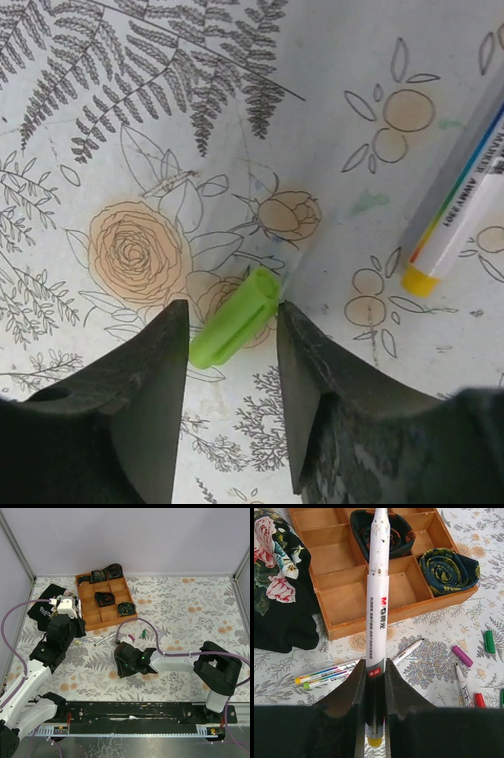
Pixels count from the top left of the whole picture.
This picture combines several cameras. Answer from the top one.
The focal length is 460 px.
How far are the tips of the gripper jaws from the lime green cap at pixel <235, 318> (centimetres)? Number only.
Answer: 0.4
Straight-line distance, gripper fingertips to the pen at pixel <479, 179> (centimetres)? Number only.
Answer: 8.1
